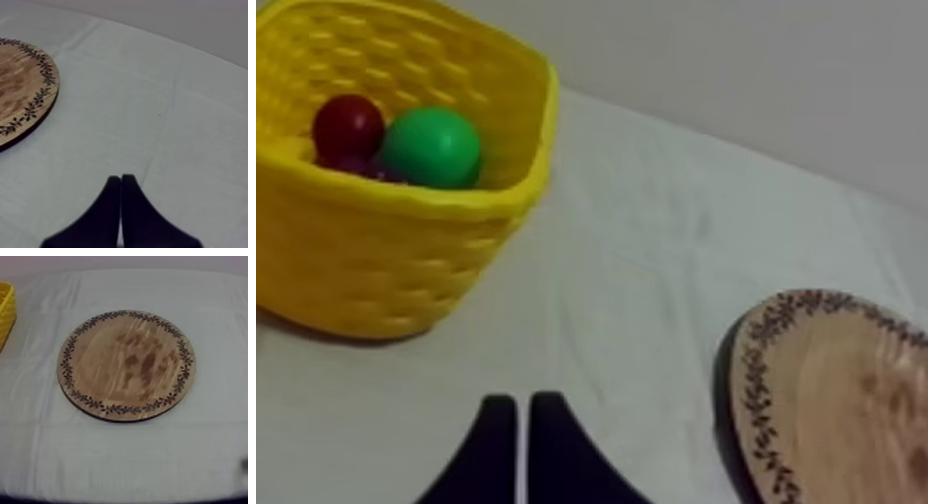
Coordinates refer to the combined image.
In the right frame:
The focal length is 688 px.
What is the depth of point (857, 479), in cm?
37.7
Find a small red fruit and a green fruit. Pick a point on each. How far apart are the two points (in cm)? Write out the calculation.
Small red fruit: pixel (349, 126), depth ≈ 42.1 cm
Green fruit: pixel (432, 147), depth ≈ 41.2 cm
Gap in the image plane ≈ 5.7 cm
Depth gap = 42.1 − 41.2 = 0.9 cm
Distance = √(gap in the image plane² + depth gap²) = √(5.7² + 0.9²) = 5.8 cm
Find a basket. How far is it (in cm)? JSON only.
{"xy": [357, 245], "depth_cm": 29.1}
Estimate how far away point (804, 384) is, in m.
0.428
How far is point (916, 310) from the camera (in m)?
0.569
